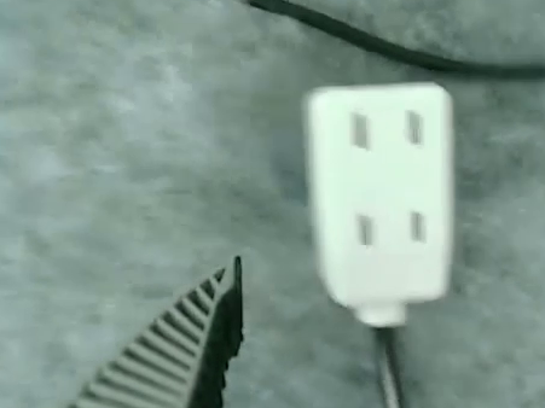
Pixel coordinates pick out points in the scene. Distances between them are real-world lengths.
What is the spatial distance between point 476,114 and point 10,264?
0.123 metres

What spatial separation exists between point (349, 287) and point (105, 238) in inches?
2.45

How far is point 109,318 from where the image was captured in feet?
0.477

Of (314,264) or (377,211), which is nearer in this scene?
(377,211)

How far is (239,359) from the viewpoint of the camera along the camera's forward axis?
0.150m

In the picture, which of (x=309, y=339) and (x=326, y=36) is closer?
(x=326, y=36)

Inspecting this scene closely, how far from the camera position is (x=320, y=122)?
118mm

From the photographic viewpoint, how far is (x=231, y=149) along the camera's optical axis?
136 mm

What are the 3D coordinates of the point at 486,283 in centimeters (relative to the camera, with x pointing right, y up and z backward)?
(5.9, -2.2, -14.9)

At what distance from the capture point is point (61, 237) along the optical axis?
140 millimetres

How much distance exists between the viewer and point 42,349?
0.147 metres

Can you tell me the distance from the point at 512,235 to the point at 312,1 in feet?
0.269

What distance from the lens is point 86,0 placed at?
0.412 feet

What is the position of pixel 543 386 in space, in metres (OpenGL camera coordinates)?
(0.080, -0.054, -0.158)

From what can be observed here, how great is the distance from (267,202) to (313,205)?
0.47 inches

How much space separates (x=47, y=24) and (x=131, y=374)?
0.270 ft

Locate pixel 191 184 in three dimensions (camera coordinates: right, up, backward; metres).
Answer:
(-0.020, 0.005, -0.138)

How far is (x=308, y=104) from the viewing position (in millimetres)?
134

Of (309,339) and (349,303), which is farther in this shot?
(309,339)

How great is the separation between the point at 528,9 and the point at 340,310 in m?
0.091

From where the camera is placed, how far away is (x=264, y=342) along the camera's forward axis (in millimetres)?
150
